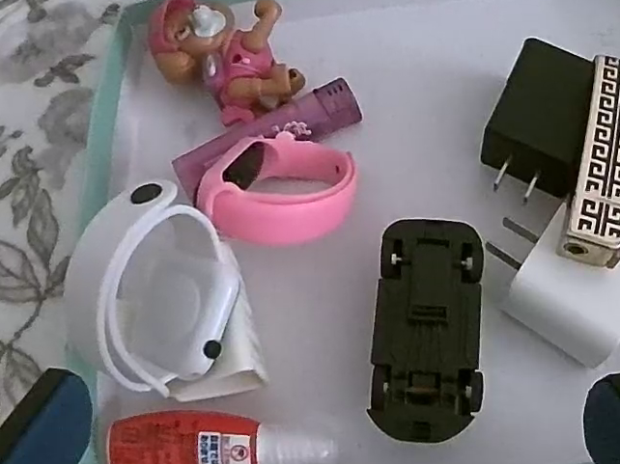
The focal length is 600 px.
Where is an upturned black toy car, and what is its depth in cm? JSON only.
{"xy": [426, 327], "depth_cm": 18.2}
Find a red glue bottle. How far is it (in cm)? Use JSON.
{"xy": [207, 452], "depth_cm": 17.4}
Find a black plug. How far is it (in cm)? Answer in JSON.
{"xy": [530, 120], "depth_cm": 21.5}
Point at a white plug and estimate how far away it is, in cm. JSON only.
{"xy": [578, 303], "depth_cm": 17.8}
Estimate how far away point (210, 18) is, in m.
0.250
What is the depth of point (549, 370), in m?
0.194
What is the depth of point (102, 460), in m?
0.187
